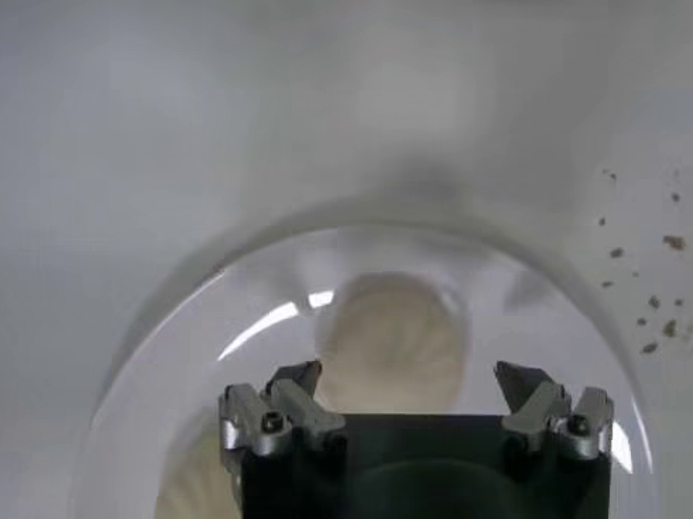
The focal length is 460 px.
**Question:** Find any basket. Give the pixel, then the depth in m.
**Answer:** I can't find the basket in this picture.

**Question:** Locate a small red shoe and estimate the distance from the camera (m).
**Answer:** The camera can't see the small red shoe from here.

